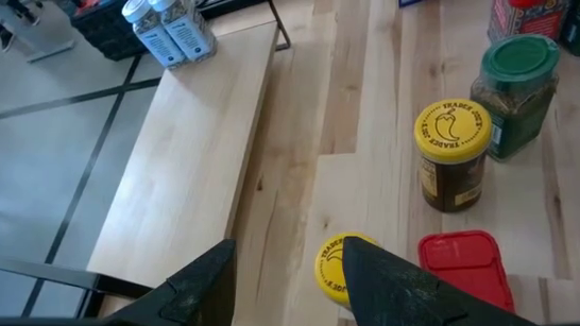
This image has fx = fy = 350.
After a 90-degree clockwise rotation of the image, is the white-lidded jar at column 152, row 30 positioned below or above the green-lidded jar at column 515, row 84?
above
In a left-to-right mirrored copy of this picture, which half holds the white-lidded jar at column 152, row 30: right or left?
right
Sliding the camera sideways to centre the yellow-lidded jar at column 451, row 131, which way should it move, left or right?
right
Pulled directly away from the camera, would the white-lidded jar at column 152, row 30 lead the way ahead of the yellow-lidded jar at column 451, row 131?
yes
